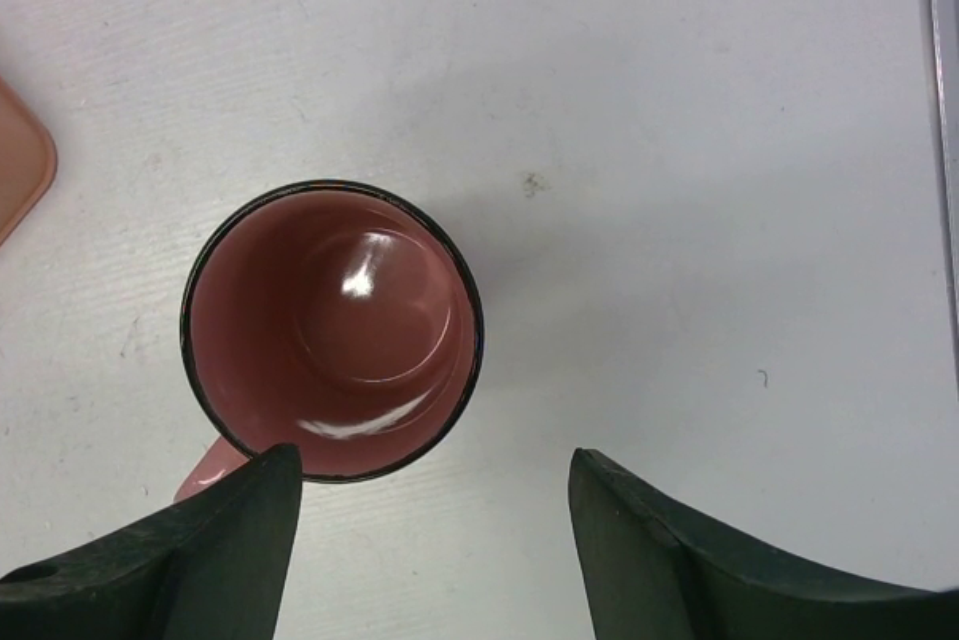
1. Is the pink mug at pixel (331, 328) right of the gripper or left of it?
The answer is left.
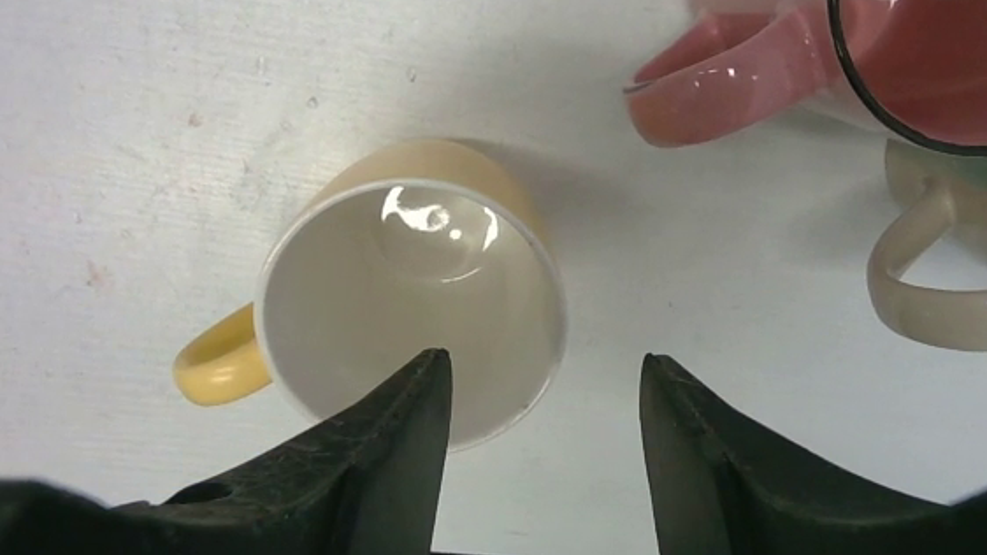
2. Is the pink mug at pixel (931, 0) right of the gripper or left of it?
The answer is right.
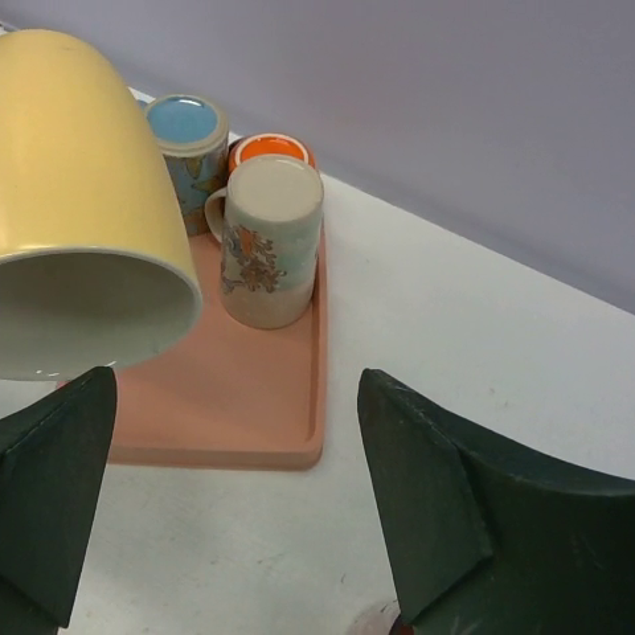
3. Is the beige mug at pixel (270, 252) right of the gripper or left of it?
The answer is right.
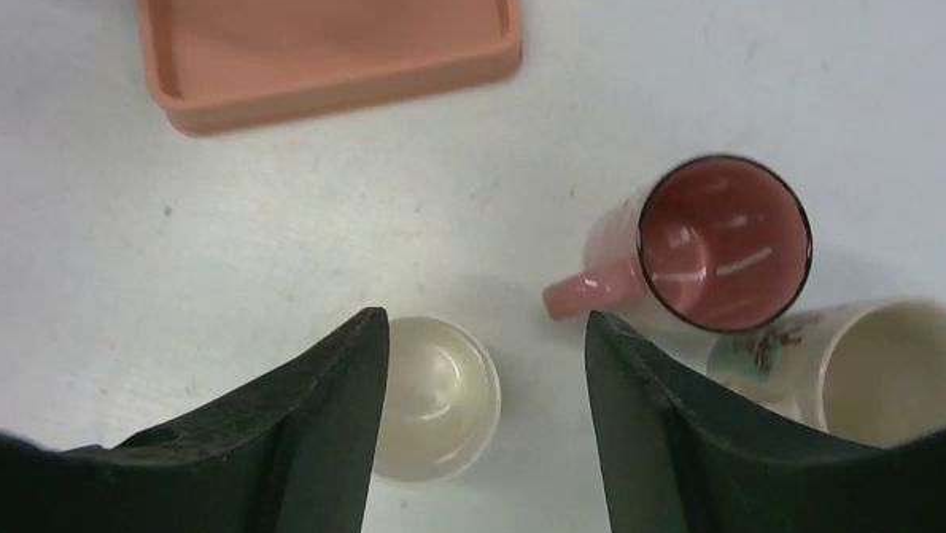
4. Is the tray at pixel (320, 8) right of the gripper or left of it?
The answer is left.
